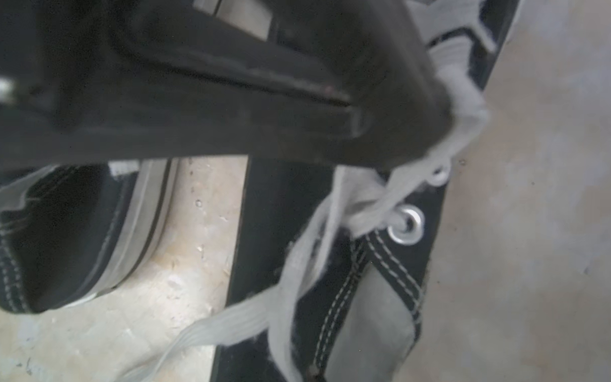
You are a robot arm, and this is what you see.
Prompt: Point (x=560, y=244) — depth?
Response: Maybe 0.132 metres.

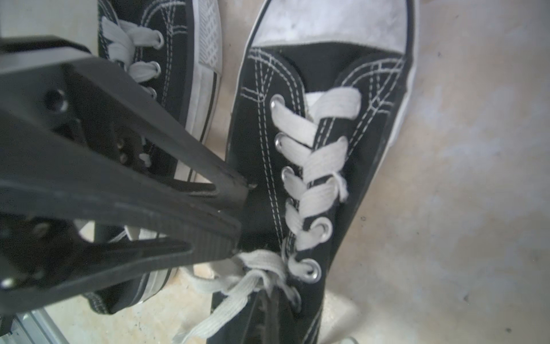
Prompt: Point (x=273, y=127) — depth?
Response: Maybe 0.093 metres.

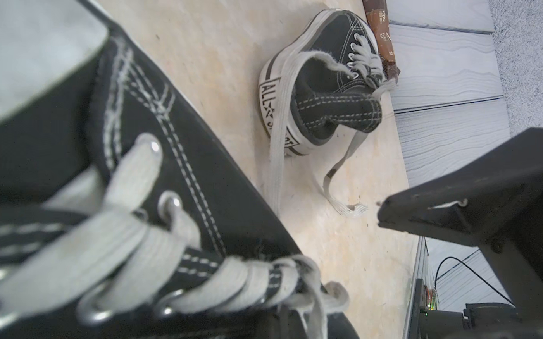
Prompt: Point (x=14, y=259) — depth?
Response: Maybe 0.041 metres.

